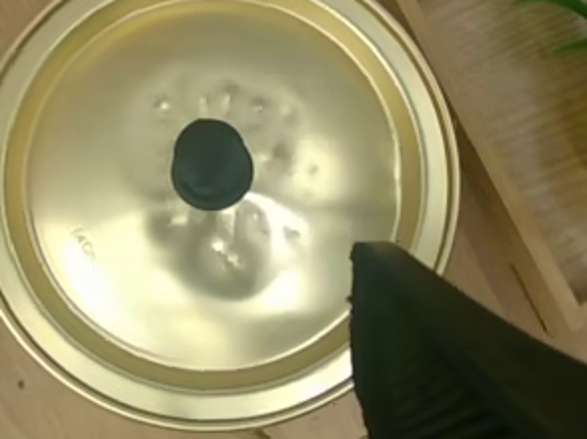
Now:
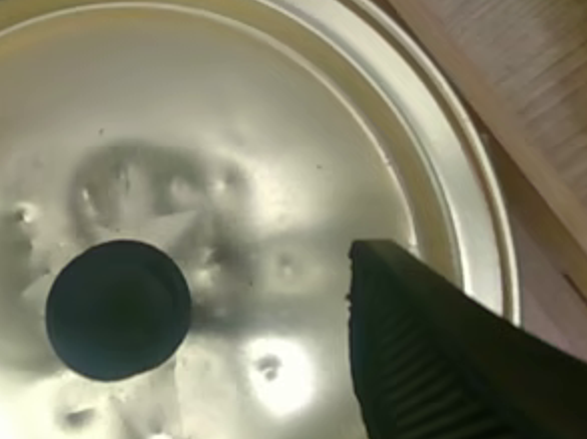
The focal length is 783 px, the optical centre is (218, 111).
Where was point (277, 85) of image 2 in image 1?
[332, 66]
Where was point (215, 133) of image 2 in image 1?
[288, 86]
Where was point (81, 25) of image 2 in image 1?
[221, 6]
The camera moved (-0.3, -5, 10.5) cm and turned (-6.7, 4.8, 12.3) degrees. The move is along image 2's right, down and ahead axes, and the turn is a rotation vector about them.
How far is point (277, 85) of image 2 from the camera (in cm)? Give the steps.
Match in image 1: (332, 66)
Lens distortion: small
With the camera's turn undone = (332, 66) rotated by (6.7, -4.8, -12.3) degrees = (245, -42)
Parallax in y = -42 - 85 = -127 px
Pixels from centre = -42 - 111 = -153 px
Depth = (focal length * move down - pixels from centre * move ahead) / parallax = (783 * (-5) - (-153) * 10.5) / (-127) = (-3915 - (-1606.5)) / (-127) = -2308.5 / (-127) = 18.2 cm
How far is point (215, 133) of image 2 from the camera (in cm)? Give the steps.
Match in image 1: (288, 86)
Lens distortion: small
With the camera's turn undone = (288, 86) rotated by (6.7, -4.8, -12.3) degrees = (206, -13)
Parallax in y = -13 - 133 = -146 px
Pixels from centre = -13 - 111 = -124 px
Depth = (focal length * move down - pixels from centre * move ahead) / parallax = (783 * (-5) - (-124) * 10.5) / (-146) = (-3915 - (-1302)) / (-146) = -2613 / (-146) = 17.9 cm
